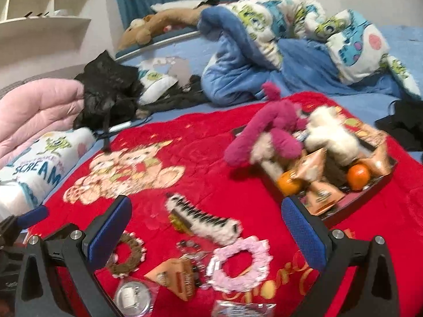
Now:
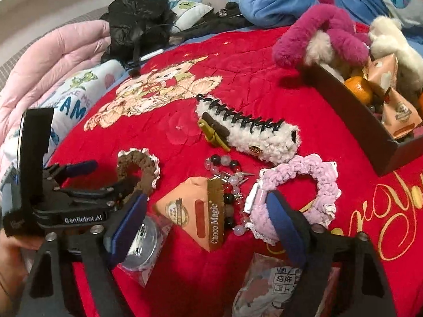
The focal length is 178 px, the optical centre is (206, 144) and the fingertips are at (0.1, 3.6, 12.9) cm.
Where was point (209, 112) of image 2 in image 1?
[176, 208]
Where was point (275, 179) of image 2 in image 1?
[225, 254]
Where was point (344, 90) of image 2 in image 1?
[275, 187]
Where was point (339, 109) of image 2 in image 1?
[274, 198]
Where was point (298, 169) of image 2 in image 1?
[239, 247]
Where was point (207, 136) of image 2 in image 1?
[176, 226]
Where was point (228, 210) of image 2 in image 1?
[196, 275]
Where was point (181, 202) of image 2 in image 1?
[165, 273]
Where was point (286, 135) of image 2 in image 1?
[230, 229]
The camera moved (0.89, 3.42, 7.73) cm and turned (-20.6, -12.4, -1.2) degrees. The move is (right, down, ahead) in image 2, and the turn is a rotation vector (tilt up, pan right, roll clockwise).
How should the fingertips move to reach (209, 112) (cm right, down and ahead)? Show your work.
In image 1: (176, 208)
Lens distortion: too large to triangulate
Depth ≈ 18.6 cm
Right of the camera = (x - centre x) · depth / focal length = (209 - 206) · 18.6 / 178 = 0.3 cm
Down from the camera = (y - centre y) · depth / focal length = (112 - 144) · 18.6 / 178 = -3.3 cm
From the fingertips = (right, down, depth) - fingertips = (0.3, -3.3, 18.6) - (0.1, 3.6, 12.9) = (0.2, -6.9, 5.7) cm
Between the fingers? no
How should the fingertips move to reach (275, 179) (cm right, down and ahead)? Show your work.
In image 1: (225, 254)
Lens distortion: too large to triangulate
Depth ≈ 12.1 cm
Right of the camera ≈ 5.1 cm
Down from the camera ≈ 2.6 cm
From the fingertips = (right, down, depth) - fingertips = (5.1, 2.6, 12.1) - (0.1, 3.6, 12.9) = (5.0, -1.0, -0.8) cm
Between the fingers? maybe
